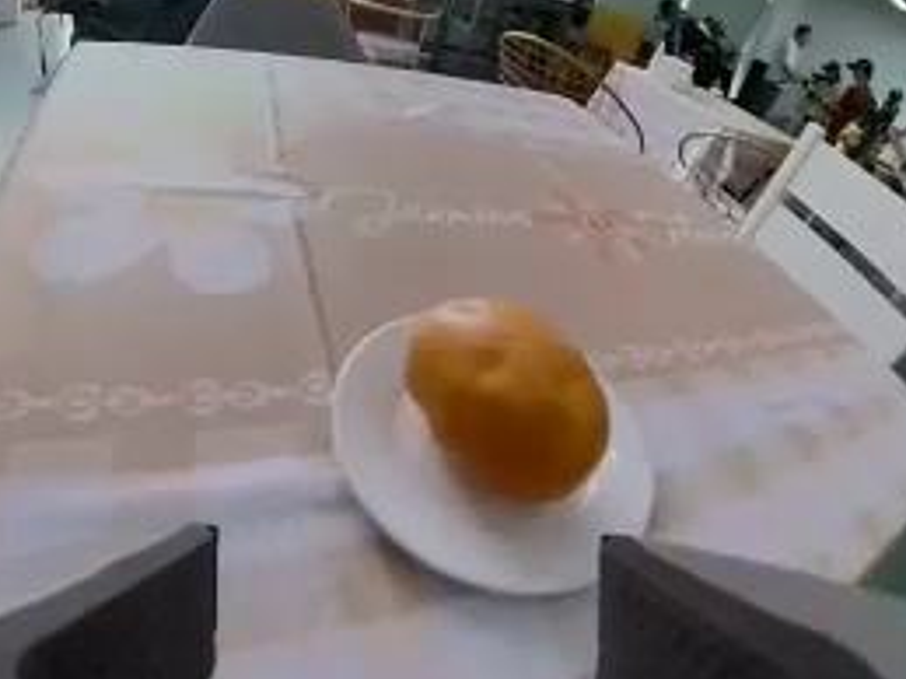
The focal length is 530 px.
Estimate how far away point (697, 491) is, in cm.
23.8
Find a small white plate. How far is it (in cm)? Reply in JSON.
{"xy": [393, 484], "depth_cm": 20.0}
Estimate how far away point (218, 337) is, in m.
0.246
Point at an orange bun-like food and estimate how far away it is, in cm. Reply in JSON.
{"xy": [508, 397], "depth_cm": 18.6}
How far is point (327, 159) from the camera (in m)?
0.422
